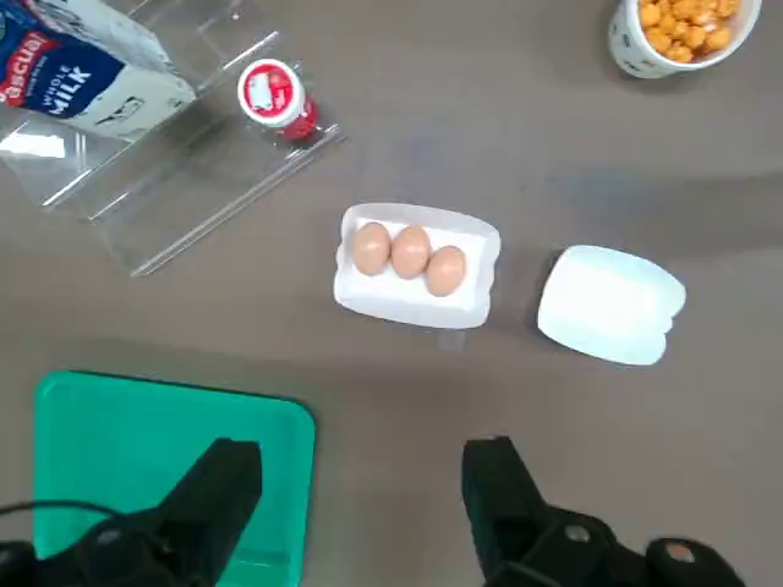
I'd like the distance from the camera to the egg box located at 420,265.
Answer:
516mm.
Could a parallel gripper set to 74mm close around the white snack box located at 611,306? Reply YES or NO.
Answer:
NO.
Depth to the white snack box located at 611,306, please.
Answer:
529mm.
